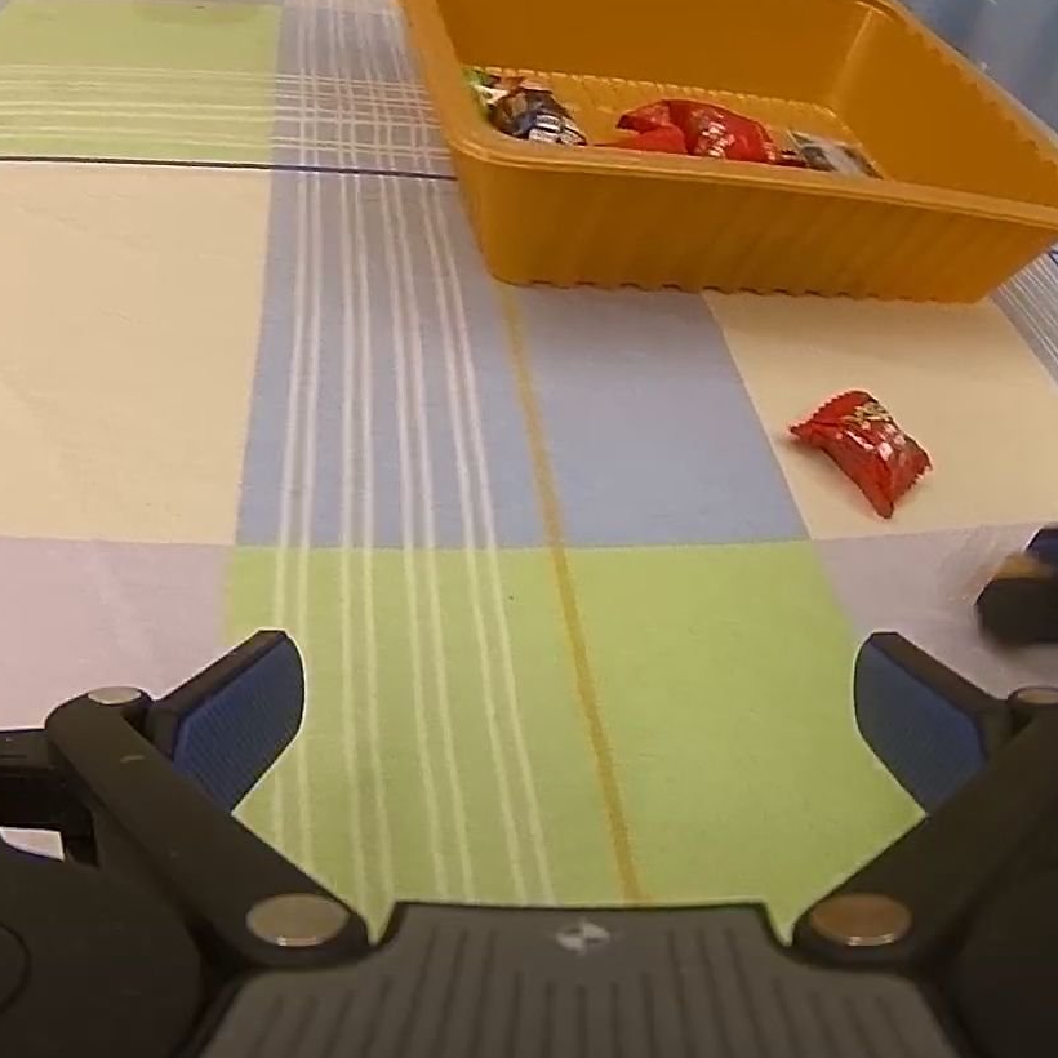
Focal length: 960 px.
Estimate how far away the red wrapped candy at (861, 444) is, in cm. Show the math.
Physical size ~ 3.7 cm
Edge pixels: (818, 408), (914, 488)
Apparent size = sqrt((914 - 818)**2 + (488 - 408)**2) = 125 px
Distance = focal length * physical size / apparent size = 960 * 3.7 / 125 = 28.4 cm
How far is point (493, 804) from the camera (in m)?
0.18
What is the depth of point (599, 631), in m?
0.22
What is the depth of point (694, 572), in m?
0.24
